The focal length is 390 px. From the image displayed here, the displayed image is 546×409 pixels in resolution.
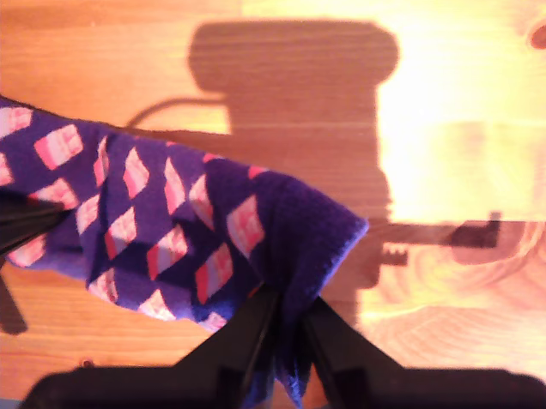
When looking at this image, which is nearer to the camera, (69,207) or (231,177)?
(231,177)

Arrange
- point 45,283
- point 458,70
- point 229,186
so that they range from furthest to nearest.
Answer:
point 45,283
point 458,70
point 229,186

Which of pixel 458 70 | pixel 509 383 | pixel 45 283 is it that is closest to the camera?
pixel 509 383

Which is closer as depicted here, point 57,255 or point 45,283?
point 57,255

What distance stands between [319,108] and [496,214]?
97mm

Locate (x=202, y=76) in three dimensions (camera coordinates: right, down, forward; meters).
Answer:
(-0.034, -0.061, 0.188)

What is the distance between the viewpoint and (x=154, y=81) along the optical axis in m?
0.192

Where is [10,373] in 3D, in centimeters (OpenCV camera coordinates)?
(-17.4, 11.3, 26.1)

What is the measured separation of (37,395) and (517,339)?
0.713ft

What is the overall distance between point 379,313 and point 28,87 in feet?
0.713

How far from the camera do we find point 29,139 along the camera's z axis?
7.81 inches

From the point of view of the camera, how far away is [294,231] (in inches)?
4.26

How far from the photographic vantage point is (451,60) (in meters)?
0.168

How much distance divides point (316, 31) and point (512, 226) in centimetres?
12.9

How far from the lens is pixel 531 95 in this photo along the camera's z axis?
0.547ft

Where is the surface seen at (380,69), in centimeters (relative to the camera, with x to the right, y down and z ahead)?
(4.8, -6.0, 17.4)

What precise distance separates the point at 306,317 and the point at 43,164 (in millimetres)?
167

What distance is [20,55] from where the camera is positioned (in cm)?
20.0

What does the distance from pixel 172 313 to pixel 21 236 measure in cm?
8.0

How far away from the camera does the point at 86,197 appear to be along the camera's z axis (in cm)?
20.0

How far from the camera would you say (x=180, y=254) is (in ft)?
0.598

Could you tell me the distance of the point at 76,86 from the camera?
0.654 feet

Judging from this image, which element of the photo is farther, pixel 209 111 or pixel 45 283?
pixel 45 283
